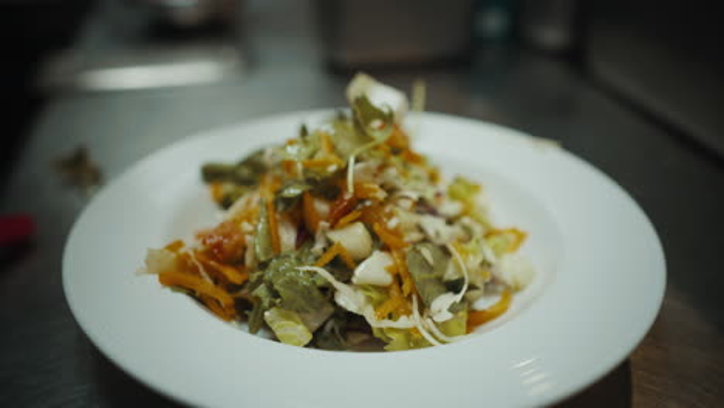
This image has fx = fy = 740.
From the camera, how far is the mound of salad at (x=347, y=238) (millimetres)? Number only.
314
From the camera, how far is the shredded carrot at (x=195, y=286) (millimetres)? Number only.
306
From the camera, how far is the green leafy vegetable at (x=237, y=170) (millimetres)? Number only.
388
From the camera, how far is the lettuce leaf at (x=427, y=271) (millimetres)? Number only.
312
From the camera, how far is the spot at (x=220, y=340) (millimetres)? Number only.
272
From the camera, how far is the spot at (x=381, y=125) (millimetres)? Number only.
348
